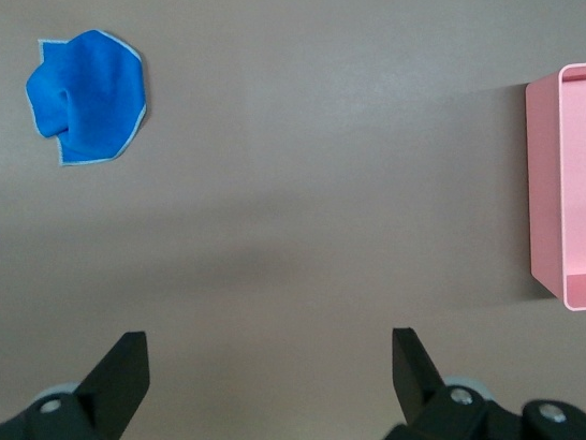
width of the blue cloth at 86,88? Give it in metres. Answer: 0.163
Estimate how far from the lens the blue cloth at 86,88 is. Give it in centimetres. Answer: 58.1
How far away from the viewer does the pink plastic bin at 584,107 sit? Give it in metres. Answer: 0.613
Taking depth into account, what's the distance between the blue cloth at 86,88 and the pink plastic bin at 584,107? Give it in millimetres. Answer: 726
